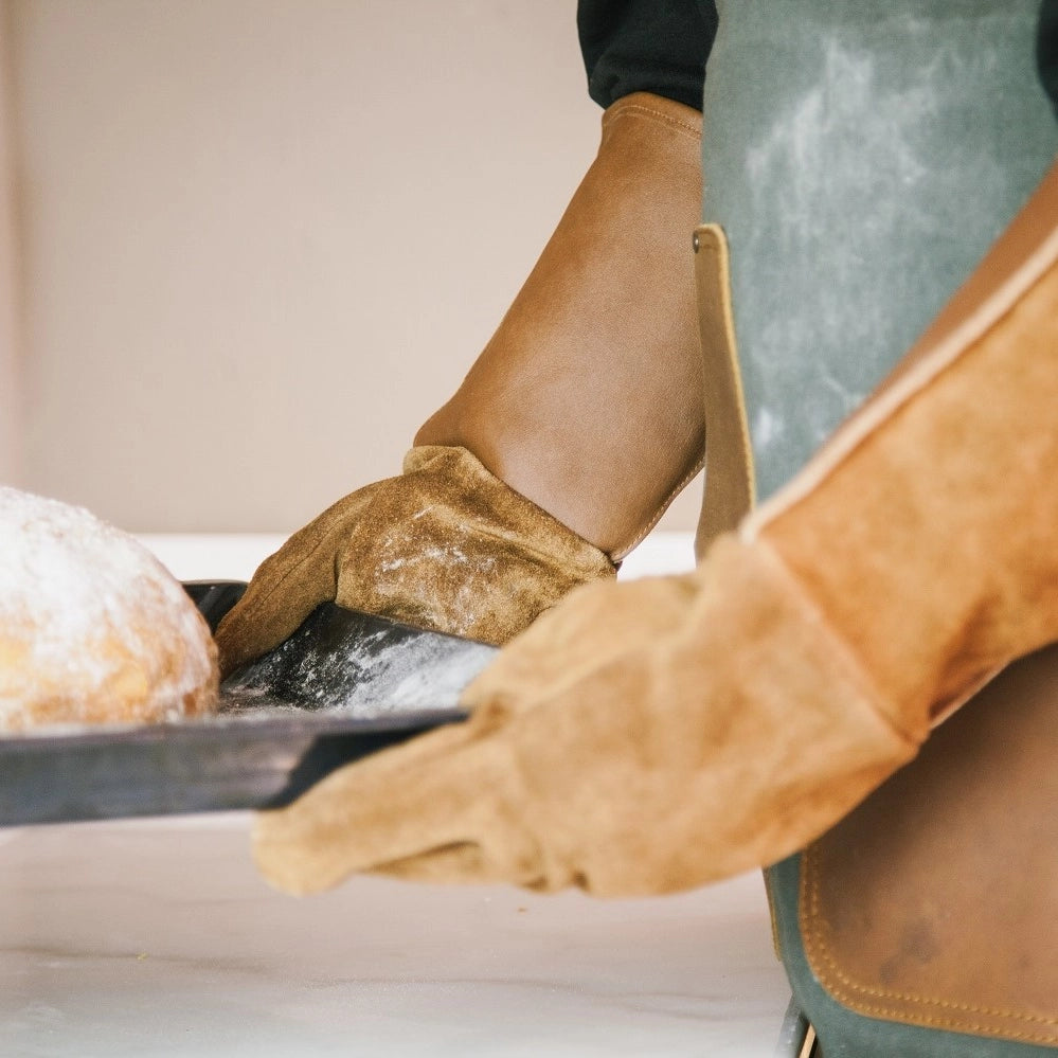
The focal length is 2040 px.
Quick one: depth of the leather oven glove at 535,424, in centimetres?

Somewhere near 104.8 centimetres.

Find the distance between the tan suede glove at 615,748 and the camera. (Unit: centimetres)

About 57.0 centimetres from the camera.

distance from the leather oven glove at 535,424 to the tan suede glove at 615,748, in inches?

Roughly 19.4 inches.

